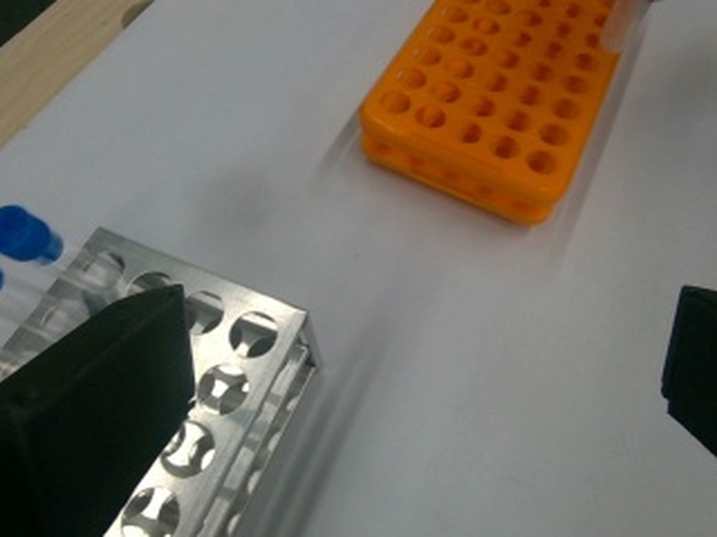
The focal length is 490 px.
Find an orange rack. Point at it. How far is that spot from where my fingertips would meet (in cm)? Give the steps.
Where the fingertips would meet: at (424, 301), depth ≈ 11.4 cm
Orange rack: at (480, 108), depth ≈ 29.1 cm
Forward = object depth - fingertip depth = 29.1 - 11.4 = 17.7 cm
Right of the fingertips ≈ 4.9 cm
Down from the fingertips ≈ -10.4 cm
Total distance = sqrt(forward^2 + right^2 + down^2) = sqrt(17.7^2 + 4.9^2 + (-10.4)^2) = 21.1 cm
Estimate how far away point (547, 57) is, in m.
0.312
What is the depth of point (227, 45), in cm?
36.4
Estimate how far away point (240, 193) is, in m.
0.307
